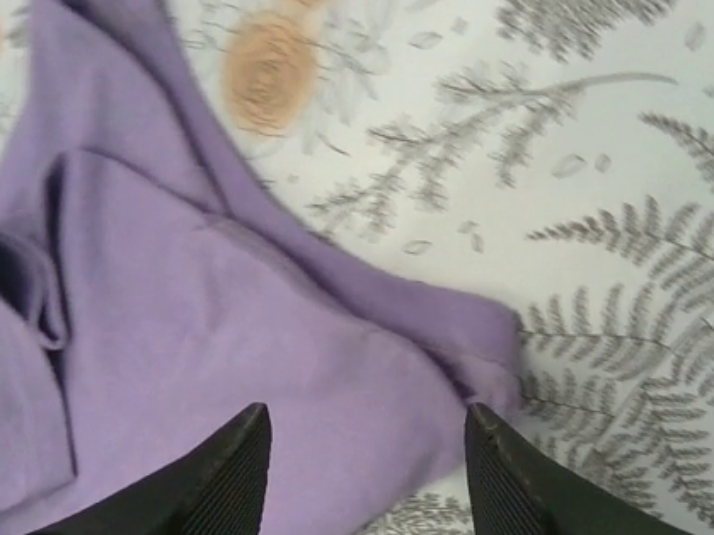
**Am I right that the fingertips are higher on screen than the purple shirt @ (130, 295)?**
no

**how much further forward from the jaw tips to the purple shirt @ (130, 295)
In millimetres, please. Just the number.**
94

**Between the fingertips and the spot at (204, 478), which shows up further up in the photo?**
the fingertips

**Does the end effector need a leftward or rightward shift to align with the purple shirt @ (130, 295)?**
left

